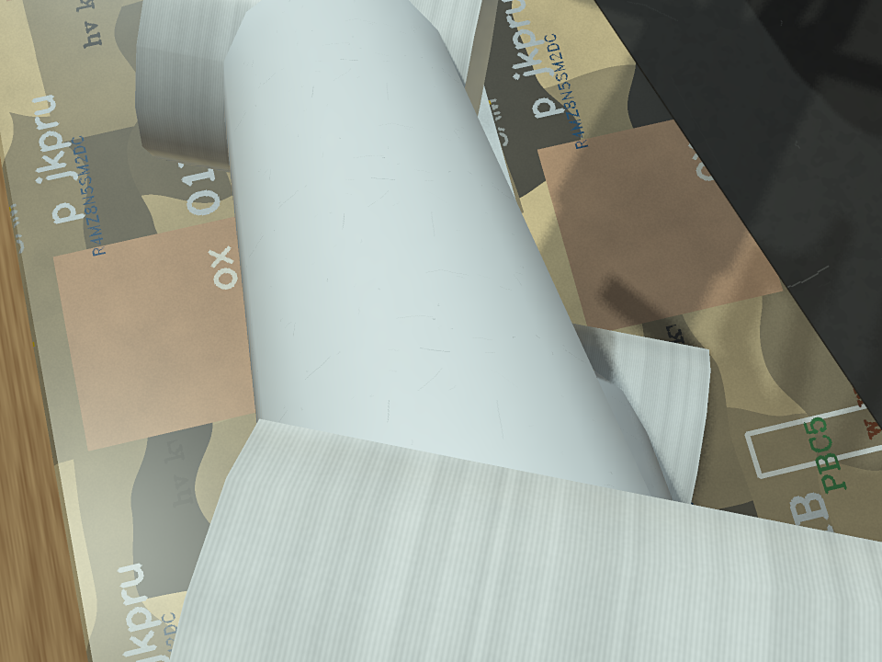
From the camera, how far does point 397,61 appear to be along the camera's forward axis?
1.106 feet

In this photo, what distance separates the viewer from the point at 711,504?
0.621 m

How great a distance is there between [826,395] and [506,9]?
0.204m

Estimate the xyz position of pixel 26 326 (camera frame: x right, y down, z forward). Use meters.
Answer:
(-0.349, -0.003, 1.401)

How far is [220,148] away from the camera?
407 millimetres

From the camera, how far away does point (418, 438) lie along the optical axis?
0.215 meters

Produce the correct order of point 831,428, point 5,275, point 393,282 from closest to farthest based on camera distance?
1. point 393,282
2. point 831,428
3. point 5,275

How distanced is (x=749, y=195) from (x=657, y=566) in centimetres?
49.6

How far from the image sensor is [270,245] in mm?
288

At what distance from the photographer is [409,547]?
17.7 cm

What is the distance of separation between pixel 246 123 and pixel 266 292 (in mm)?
73

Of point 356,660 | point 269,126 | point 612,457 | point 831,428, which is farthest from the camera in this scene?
point 831,428

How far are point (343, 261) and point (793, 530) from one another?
0.097 metres

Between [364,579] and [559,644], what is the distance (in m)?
0.021

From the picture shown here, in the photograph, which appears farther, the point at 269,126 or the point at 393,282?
the point at 269,126

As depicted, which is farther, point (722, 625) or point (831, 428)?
point (831, 428)

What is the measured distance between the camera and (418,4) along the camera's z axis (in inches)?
15.19

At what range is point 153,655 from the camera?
603mm

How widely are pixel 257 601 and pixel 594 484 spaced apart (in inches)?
2.15

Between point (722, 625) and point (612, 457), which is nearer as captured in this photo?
point (722, 625)

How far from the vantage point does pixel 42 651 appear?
1317 mm

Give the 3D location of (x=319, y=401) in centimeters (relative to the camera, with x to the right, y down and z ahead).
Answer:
(-1.7, 1.0, 23.5)

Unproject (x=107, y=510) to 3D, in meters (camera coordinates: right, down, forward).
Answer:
(-0.124, 0.067, 0.619)
